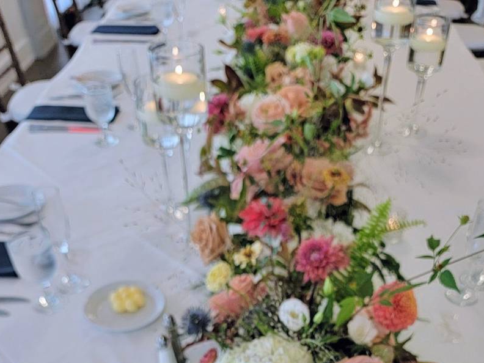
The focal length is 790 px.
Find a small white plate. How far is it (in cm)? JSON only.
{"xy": [124, 319], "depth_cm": 149.2}
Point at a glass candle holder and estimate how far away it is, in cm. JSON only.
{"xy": [425, 58], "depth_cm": 198.4}
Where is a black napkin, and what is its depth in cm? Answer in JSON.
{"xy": [61, 113], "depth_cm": 210.6}
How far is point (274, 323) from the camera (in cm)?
122.6
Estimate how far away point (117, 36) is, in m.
2.680
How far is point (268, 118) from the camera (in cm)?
139.5
